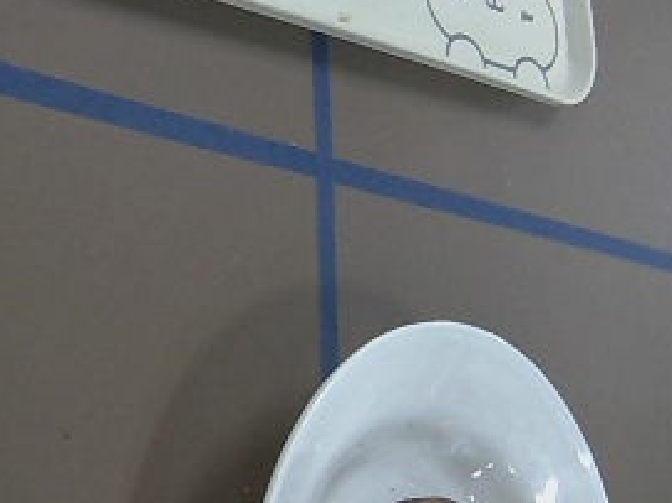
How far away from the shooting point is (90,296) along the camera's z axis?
0.343 meters

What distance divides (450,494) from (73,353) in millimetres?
181

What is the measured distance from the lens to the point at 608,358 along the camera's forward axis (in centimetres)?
60.1

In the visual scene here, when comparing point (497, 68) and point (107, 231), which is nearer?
point (107, 231)

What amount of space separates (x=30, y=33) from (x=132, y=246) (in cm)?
7.4

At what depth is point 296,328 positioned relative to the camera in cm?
41.7

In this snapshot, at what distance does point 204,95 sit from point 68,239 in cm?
8.3

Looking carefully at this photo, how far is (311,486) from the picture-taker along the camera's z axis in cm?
37.4

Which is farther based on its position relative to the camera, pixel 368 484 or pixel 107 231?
pixel 368 484

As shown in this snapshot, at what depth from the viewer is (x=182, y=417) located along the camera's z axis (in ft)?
1.201

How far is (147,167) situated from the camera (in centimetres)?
36.9

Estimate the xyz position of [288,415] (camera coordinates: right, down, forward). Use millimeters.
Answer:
(-17, 57, 406)

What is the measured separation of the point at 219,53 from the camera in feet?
1.330

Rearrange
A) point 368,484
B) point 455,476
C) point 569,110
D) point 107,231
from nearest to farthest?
1. point 107,231
2. point 368,484
3. point 455,476
4. point 569,110

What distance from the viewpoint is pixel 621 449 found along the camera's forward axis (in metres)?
0.596

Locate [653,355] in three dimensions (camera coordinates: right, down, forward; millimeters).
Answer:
(164, 54, 639)

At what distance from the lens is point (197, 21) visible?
0.398m

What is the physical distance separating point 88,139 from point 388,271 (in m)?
0.156

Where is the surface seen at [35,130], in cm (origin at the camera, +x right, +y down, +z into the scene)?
(-8.9, -3.6, 33.5)

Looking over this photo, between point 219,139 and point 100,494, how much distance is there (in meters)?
0.131

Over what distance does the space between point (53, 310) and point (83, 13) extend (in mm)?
97

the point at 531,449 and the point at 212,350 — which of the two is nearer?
the point at 212,350

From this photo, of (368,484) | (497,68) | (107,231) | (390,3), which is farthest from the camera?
(497,68)
